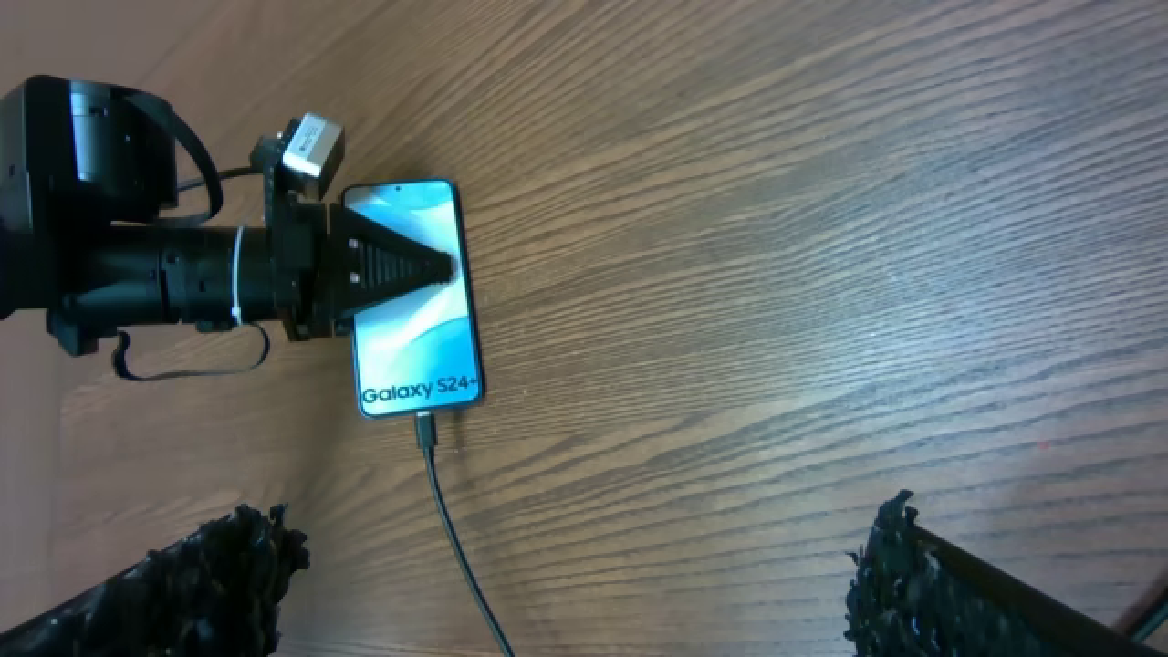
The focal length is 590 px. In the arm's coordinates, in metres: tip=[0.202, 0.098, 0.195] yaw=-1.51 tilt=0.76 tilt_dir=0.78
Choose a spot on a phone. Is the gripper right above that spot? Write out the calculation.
Phone: pixel (415, 334)
Where the gripper would land: (818, 449)
Gap right in the picture: about -0.238 m
Gap up in the picture: about 0.062 m
Picture right, in the arm's axes = (cos(yaw), sin(yaw)) = (cos(-1.51), sin(-1.51)) = (0.061, -0.998)
Picture up, in the arm's axes = (-sin(yaw), cos(yaw)) = (0.998, 0.061)
Move = gap right * picture right + gap up * picture up = -0.238 * (0.061, -0.998) + 0.062 * (0.998, 0.061) = (0.047, 0.241) m
Goal = tip + move = (0.202, 0.098) + (0.047, 0.241) = (0.249, 0.339) m
Distance to move = sqrt(0.047^2 + 0.241^2) = 0.246 m
Lined up (within 0.02 m)? 0.246 >= 0.02, so no
